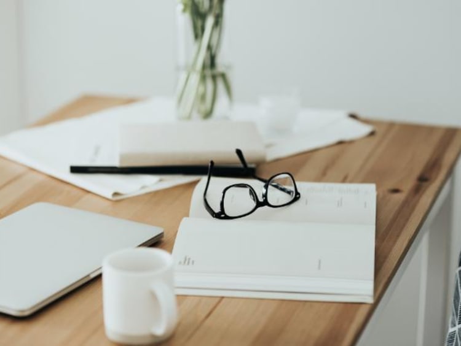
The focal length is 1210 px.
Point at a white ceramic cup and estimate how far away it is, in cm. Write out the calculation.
Pixel: (138, 296)
Endpoints: (137, 248), (139, 343)
Apparent size = √((139 - 137)² + (343 - 248)²) = 95 px
Physical size ≈ 10.8 cm
Distance = focal length × physical size / apparent size = 1210 × 10.8 / 95 = 137.6 cm
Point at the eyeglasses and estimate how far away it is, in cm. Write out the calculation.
Pixel: (248, 196)
Endpoints: (203, 202), (297, 188)
Apparent size = √((297 - 203)² + (202 - 188)²) = 95 px
Physical size ≈ 13.5 cm
Distance = focal length × physical size / apparent size = 1210 × 13.5 / 95 = 171.9 cm
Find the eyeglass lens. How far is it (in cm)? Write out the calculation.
Pixel: (239, 200)
Endpoints: (223, 210), (253, 191)
Apparent size = √((253 - 223)² + (210 - 191)²) = 36 px
Physical size ≈ 5.1 cm
Distance = focal length × physical size / apparent size = 1210 × 5.1 / 36 = 171.4 cm
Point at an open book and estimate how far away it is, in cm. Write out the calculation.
Pixel: (281, 245)
Endpoints: (173, 253), (374, 240)
Apparent size = √((374 - 173)² + (253 - 240)²) = 201 px
Physical size ≈ 25.9 cm
Distance = focal length × physical size / apparent size = 1210 × 25.9 / 201 = 155.9 cm
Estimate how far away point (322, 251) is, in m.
1.551
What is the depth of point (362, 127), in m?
2.235
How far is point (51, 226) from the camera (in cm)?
165.2
